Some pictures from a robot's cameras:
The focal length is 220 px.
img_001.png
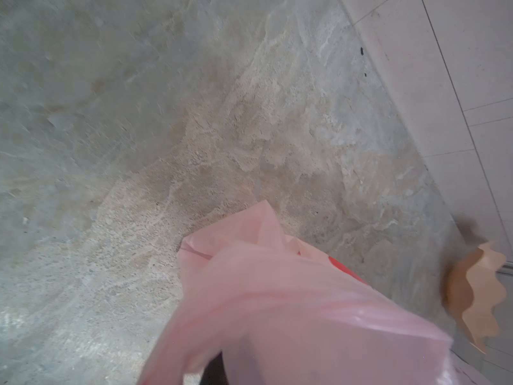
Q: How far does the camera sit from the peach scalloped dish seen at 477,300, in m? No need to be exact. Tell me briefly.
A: It's roughly 0.55 m from the lens.
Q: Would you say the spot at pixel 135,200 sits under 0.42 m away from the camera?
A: Yes.
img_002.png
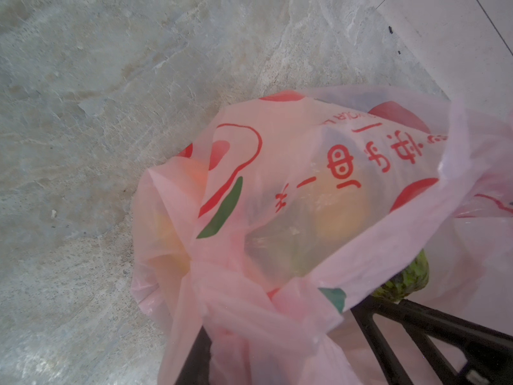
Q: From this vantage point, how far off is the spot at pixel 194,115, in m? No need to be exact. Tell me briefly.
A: I'd say 0.19 m.
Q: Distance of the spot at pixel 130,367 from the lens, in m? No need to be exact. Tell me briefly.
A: Depth: 0.13 m.
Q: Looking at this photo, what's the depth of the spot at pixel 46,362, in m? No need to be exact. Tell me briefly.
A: That's 0.11 m.
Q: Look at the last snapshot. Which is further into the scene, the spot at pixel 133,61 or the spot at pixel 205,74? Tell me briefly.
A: The spot at pixel 205,74 is the more distant one.
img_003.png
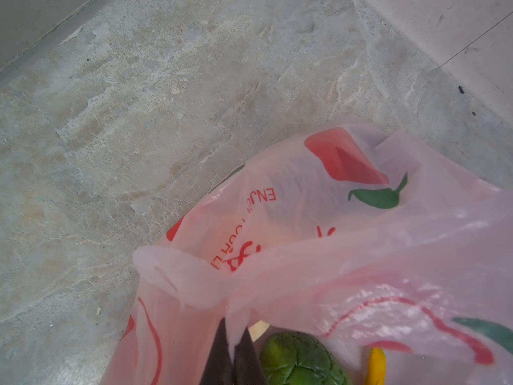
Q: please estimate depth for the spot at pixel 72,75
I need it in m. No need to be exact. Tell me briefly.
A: The depth is 0.18 m.
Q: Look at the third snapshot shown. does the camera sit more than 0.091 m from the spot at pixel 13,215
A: Yes.
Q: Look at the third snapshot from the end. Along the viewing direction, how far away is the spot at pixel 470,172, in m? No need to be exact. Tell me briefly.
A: Looks like 0.56 m.
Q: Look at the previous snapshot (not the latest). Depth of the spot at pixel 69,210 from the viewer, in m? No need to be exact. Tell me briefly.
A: 0.13 m from the camera.
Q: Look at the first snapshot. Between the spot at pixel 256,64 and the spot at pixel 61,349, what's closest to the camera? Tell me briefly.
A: Should be the spot at pixel 61,349.
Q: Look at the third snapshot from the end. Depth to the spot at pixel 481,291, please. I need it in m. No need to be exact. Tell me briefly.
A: The camera is 0.55 m from the spot at pixel 481,291.
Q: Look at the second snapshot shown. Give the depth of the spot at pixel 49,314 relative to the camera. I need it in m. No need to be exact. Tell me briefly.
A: It's roughly 0.12 m from the lens.
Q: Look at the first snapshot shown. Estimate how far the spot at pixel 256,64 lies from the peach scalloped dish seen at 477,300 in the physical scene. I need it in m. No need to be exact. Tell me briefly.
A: Best guess: 0.68 m.
